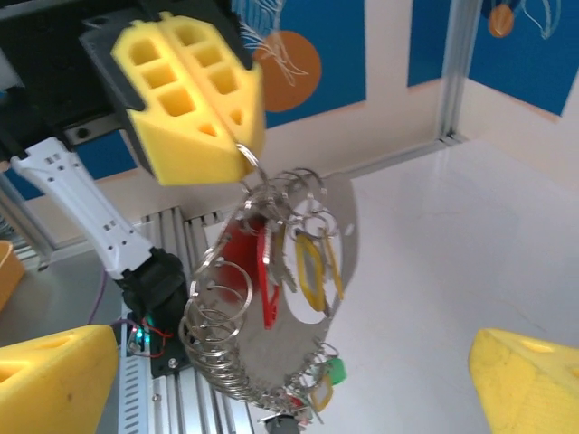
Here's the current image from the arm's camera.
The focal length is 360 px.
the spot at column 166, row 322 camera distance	534 mm
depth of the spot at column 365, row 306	562 mm
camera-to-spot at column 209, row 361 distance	148 mm
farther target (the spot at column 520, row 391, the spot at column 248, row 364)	the spot at column 248, row 364
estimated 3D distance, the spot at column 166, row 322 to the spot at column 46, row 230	430 mm
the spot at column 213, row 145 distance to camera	114 mm
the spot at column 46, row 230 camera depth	764 mm
